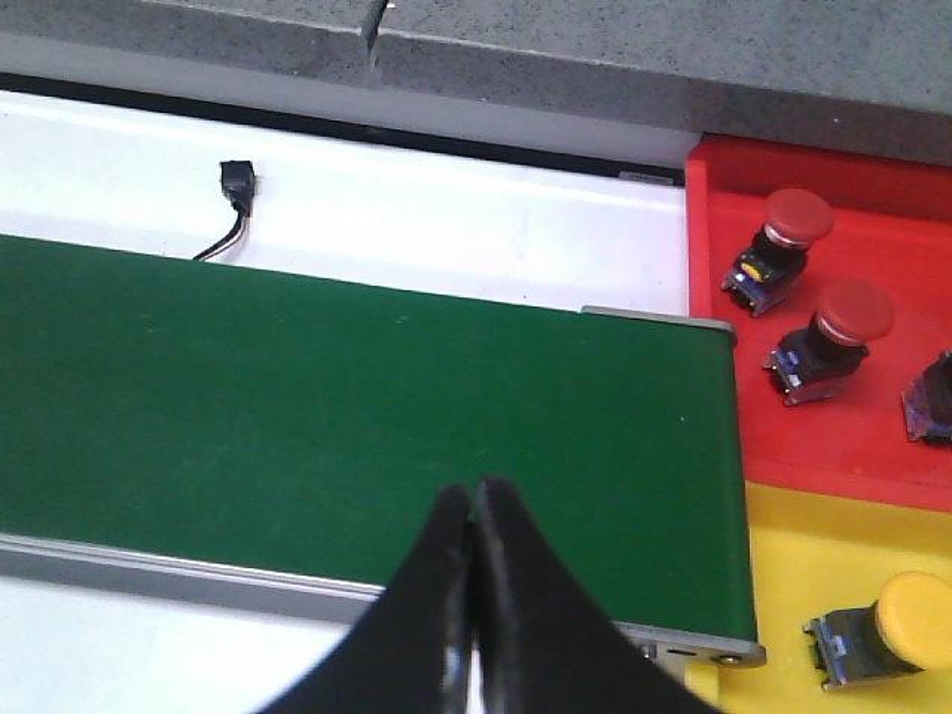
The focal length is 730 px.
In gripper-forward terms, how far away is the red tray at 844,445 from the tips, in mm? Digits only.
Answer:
266
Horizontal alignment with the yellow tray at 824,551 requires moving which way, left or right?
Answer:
right
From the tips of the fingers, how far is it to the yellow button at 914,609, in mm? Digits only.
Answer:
252
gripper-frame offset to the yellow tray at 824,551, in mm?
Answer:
175 to the right, 161 down, 217 forward
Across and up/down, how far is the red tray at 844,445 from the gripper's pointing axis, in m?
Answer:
0.202 to the right, 0.128 down
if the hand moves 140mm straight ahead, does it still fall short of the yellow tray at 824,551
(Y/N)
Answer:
Y
